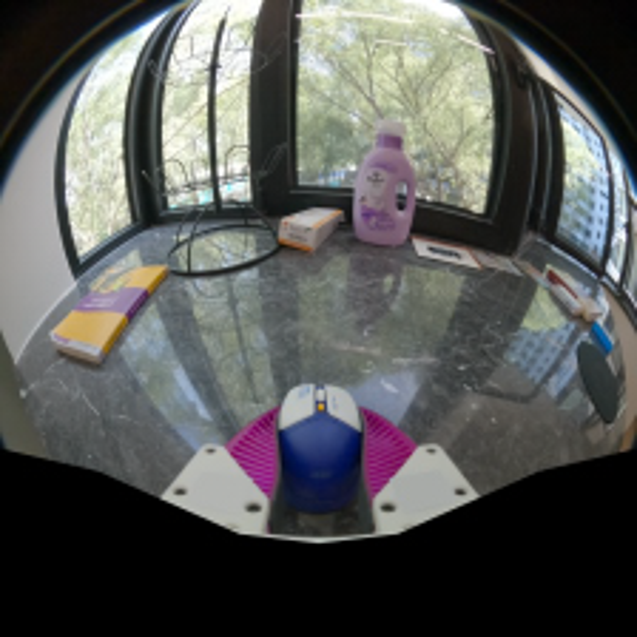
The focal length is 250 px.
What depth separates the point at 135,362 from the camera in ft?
0.772

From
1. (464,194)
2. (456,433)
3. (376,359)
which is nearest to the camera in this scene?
(456,433)

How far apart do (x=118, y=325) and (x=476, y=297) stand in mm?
563

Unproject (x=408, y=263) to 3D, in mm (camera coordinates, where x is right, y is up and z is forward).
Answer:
(169, 104, 445)

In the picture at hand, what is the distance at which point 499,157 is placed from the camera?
0.394 meters

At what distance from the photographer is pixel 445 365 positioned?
0.248m

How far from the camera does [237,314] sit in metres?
0.313

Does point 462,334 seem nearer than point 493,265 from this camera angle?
Yes

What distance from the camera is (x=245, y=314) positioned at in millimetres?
314

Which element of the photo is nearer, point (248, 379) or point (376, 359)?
point (248, 379)

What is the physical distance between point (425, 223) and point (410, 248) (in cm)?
11.8

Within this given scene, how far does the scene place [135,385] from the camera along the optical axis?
0.210m

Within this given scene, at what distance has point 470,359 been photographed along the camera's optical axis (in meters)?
0.254

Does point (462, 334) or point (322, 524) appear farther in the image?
point (462, 334)

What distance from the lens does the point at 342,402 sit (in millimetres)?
139

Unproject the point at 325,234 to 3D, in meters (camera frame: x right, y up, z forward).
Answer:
(0.014, 0.173, 0.500)

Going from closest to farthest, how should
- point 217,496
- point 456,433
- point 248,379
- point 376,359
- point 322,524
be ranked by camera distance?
point 217,496 < point 322,524 < point 456,433 < point 248,379 < point 376,359

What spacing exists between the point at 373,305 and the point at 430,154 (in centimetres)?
46.5

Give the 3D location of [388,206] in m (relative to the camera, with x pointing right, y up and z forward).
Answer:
(0.138, 0.222, 0.448)

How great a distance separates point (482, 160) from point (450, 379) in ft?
1.950

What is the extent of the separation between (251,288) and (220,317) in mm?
75

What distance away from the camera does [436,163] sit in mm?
487

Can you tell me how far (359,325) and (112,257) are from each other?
706 millimetres
